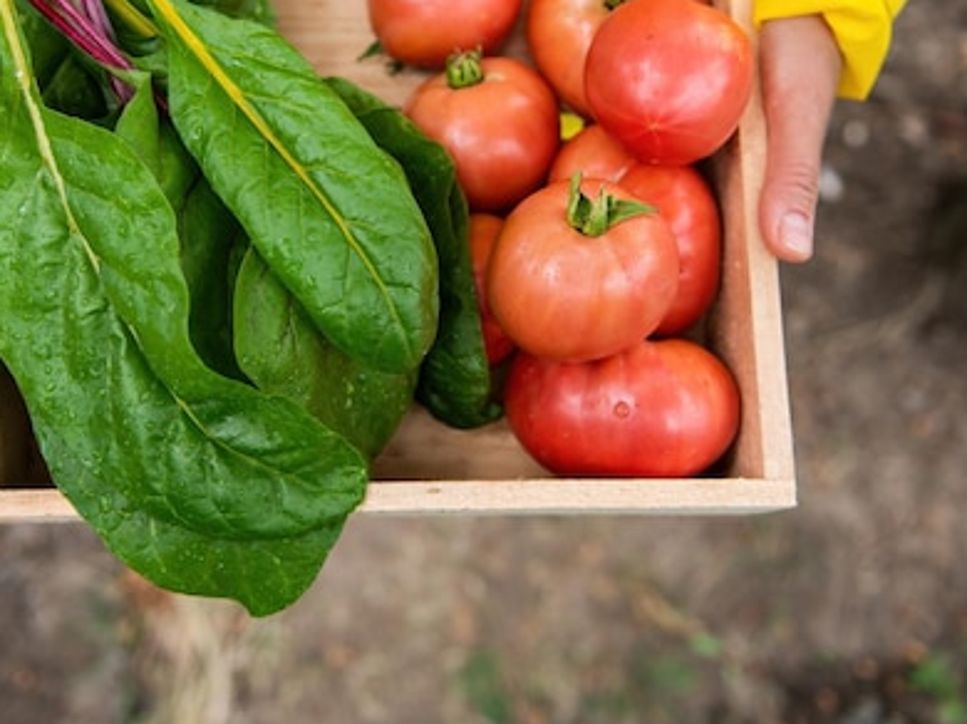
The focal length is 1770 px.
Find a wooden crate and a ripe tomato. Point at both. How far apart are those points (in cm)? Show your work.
Wooden crate: pixel (333, 33), depth ≈ 82.0 cm
Ripe tomato: pixel (626, 412), depth ≈ 71.0 cm
Difference in the image plane ≈ 20.5 cm
Depth difference = 82.0 − 71.0 = 11.0 cm
Straight-line distance = √(difference in the image plane² + depth difference²) = √(20.5² + 11.0²) = 23.3 cm
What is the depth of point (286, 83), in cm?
68.8
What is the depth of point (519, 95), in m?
0.752
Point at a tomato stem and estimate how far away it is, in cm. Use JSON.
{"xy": [598, 209], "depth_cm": 69.1}
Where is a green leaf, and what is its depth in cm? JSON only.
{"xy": [135, 360], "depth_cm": 64.8}
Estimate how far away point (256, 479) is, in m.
0.654
